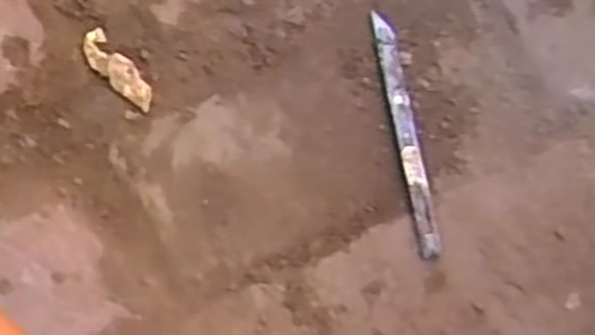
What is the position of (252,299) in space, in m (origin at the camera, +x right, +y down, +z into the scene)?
(-0.027, 0.079, 0.498)

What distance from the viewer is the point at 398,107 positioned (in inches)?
18.56

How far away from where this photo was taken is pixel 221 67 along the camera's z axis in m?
0.479

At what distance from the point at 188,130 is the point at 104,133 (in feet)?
0.167

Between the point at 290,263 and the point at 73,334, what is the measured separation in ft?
0.466

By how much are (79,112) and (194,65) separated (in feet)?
0.246

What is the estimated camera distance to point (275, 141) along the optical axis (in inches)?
19.04

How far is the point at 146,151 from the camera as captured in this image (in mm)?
489

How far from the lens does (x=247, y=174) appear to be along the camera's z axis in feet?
1.598

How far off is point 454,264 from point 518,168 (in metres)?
0.067

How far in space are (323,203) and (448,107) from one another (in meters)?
0.090

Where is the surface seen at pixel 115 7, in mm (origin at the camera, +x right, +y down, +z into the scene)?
(-104, -92, 476)

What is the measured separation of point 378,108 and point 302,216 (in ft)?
0.253

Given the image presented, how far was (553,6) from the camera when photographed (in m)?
0.457

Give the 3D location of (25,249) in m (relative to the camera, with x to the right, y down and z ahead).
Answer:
(-0.166, 0.050, 0.505)

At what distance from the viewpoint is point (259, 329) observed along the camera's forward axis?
1.640ft

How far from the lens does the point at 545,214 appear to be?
1.566 ft

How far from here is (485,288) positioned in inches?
19.16
